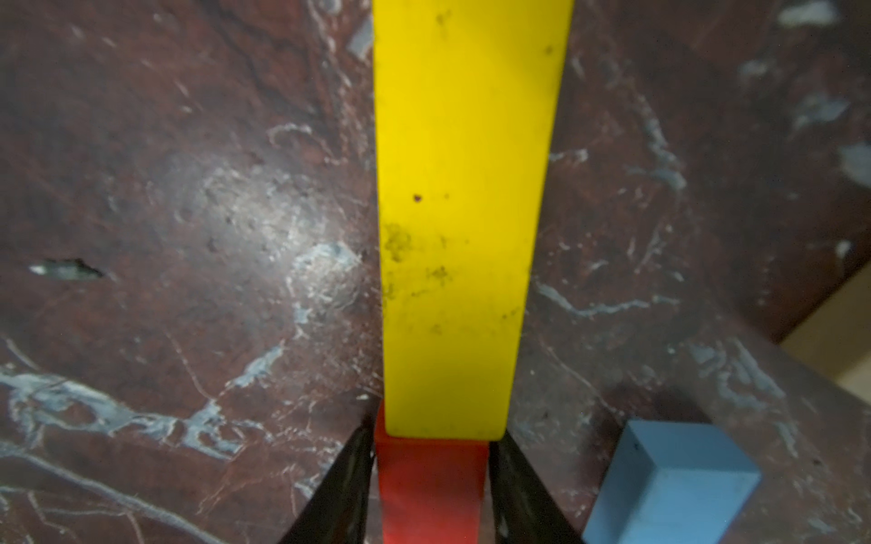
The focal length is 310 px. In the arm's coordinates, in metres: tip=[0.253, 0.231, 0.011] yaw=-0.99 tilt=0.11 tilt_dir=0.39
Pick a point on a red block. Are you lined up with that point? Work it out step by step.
Red block: pixel (432, 494)
Going straight down, the gripper lands at: (430, 441)
Gap right in the image: about 0.000 m
Gap up in the image: about -0.005 m
Image right, in the arm's axes = (cos(yaw), sin(yaw)) = (cos(-0.99), sin(-0.99)) = (0.549, -0.836)
Image up, in the arm's axes = (-sin(yaw), cos(yaw)) = (0.836, 0.549)
Move = gap right * image right + gap up * image up = 0.000 * (0.549, -0.836) + (-0.005) * (0.836, 0.549) = (-0.004, -0.003) m
Goal = tip + move = (0.253, 0.231) + (-0.004, -0.003) = (0.249, 0.228) m
Length of the move = sqrt((-0.004)^2 + (-0.003)^2) = 0.005 m
Lined up (within 0.02 m)? 0.005 < 0.02, so yes
